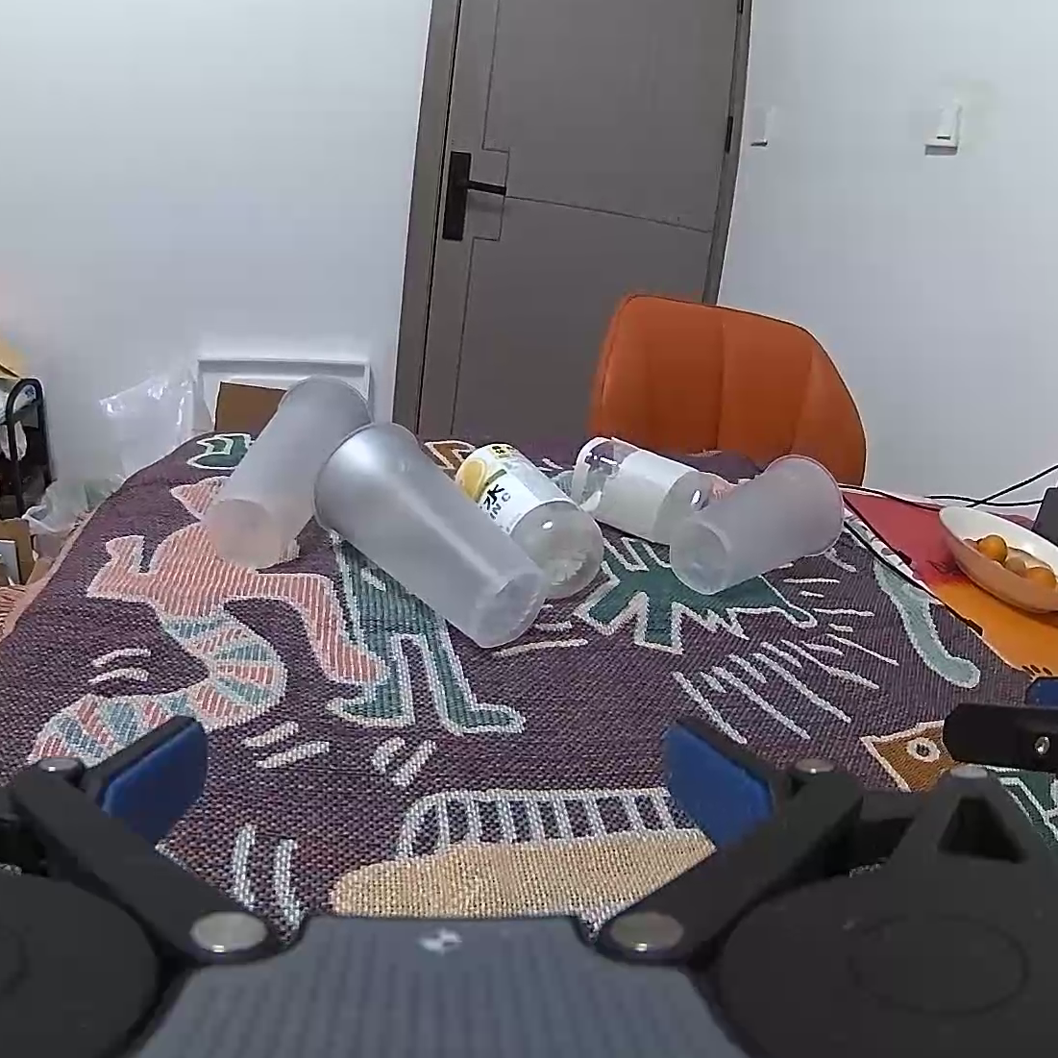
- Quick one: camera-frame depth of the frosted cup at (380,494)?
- 423 millimetres
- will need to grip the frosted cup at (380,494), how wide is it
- 64 millimetres
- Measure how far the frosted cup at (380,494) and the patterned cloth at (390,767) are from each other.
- 177 millimetres
